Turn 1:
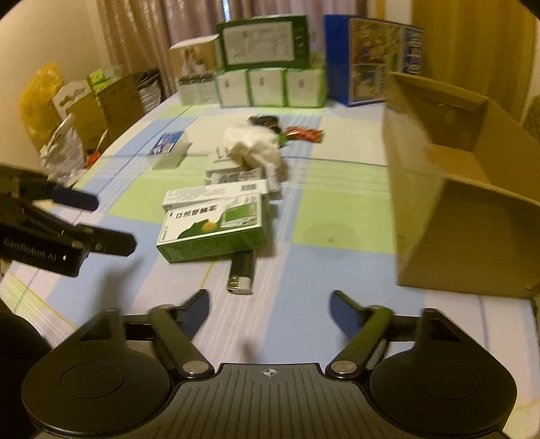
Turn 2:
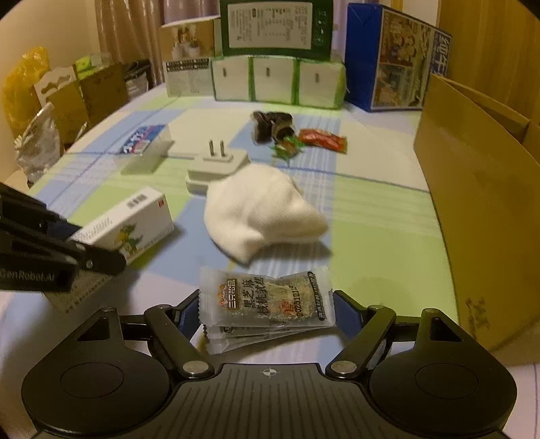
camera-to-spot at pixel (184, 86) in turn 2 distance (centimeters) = 47.9
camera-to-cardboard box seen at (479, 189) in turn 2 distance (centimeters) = 14.9
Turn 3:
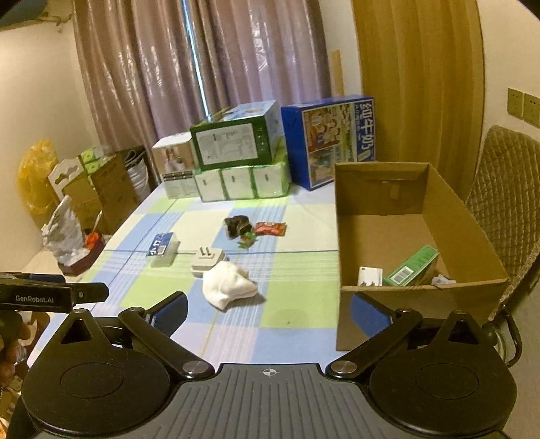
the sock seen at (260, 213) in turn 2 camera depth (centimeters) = 17.7
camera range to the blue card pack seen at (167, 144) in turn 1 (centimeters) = 41.3
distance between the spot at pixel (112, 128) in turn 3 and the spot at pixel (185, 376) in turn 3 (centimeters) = 223.5
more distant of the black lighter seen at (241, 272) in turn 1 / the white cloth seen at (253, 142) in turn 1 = white cloth
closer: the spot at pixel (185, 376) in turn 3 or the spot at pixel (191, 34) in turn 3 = spot at pixel (185, 376) in turn 3
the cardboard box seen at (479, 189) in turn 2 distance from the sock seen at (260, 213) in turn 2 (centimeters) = 17.9
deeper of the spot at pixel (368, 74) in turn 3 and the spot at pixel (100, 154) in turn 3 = spot at pixel (100, 154) in turn 3
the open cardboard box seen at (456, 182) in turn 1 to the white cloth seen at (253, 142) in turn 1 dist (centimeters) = 25.9
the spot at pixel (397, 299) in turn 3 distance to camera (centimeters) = 22.9
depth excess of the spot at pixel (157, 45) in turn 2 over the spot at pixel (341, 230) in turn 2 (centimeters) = 90.6
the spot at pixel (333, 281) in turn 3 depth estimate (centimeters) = 41.7
